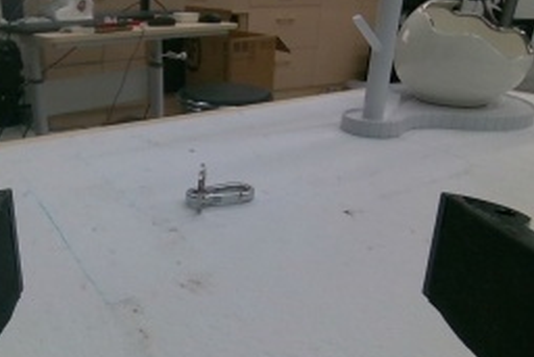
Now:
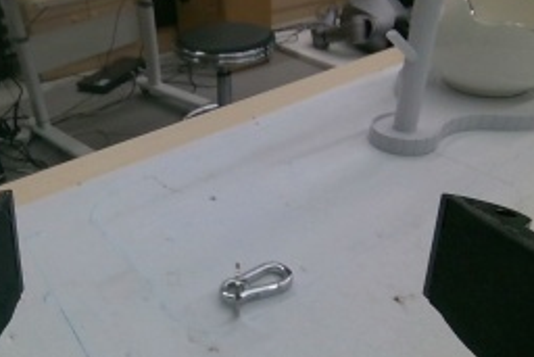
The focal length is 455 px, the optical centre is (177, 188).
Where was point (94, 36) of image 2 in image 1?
[105, 90]
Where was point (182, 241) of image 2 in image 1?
[158, 170]
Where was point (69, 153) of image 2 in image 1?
hidden
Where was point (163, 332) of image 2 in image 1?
[130, 218]
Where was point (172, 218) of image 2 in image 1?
[152, 158]
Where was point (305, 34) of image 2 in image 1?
hidden
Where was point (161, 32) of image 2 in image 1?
[168, 96]
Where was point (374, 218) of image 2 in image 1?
[336, 168]
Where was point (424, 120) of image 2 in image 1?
[390, 112]
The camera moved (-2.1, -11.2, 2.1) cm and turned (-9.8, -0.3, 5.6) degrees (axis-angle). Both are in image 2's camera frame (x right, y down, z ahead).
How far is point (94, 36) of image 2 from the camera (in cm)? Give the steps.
Match in image 1: (105, 90)
Lens distortion: small
With the camera's turn undone = (105, 90) rotated by (9.8, 0.3, -5.6) degrees = (90, 13)
Disparity in y = 13 - 36 = -23 px
Pixels from centre = 13 - 188 = -175 px
Depth = (focal length * move down - pixels from centre * move ahead) / disparity = (455 * (-11.2) - (-175) * 2.1) / (-23) = (-5096 - (-367.5)) / (-23) = -4728.5 / (-23) = 205.6 cm
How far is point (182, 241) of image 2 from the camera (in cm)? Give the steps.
Match in image 1: (158, 170)
Lens distortion: small
With the camera's turn undone = (158, 170) rotated by (9.8, 0.3, -5.6) degrees = (154, 93)
Disparity in y = 93 - 241 = -148 px
Pixels from centre = 93 - 188 = -95 px
Depth = (focal length * move down - pixels from centre * move ahead) / disparity = (455 * (-11.2) - (-95) * 2.1) / (-148) = (-5096 - (-199.5)) / (-148) = -4896.5 / (-148) = 33.1 cm
